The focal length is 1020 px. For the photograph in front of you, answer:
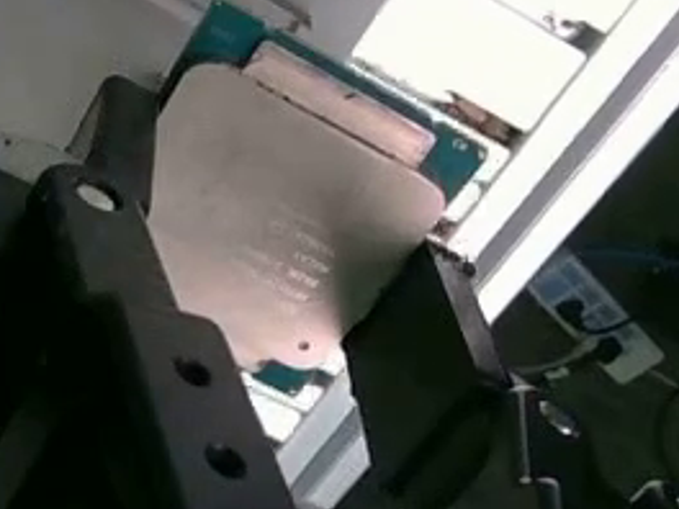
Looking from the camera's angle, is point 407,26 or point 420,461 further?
point 407,26

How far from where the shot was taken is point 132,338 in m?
0.086

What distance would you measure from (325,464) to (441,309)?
0.294 metres

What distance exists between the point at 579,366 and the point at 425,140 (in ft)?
4.398

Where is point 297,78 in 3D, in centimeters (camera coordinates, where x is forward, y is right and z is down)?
(13.9, -0.6, -2.4)

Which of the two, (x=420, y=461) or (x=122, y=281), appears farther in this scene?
(x=420, y=461)

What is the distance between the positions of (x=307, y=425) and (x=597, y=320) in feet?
3.369

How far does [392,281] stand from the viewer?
6.14 inches

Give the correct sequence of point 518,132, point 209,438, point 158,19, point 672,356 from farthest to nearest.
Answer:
point 672,356
point 518,132
point 158,19
point 209,438

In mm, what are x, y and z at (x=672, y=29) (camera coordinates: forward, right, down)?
(336, 104, -71)

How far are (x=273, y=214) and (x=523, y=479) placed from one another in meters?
0.056

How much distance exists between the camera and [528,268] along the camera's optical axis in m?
0.378

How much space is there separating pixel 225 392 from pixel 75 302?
16 millimetres

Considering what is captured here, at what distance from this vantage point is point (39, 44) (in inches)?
12.33

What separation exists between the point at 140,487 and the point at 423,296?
7.9 cm

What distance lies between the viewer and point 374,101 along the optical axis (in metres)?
0.142

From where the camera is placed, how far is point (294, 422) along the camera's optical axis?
412mm

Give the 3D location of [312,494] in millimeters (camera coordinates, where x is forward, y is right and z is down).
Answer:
(434, -12, 102)

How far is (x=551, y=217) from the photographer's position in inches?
14.51

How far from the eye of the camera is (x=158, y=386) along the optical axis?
81 mm

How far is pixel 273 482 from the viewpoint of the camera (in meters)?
0.080

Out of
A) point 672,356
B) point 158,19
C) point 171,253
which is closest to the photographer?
point 171,253
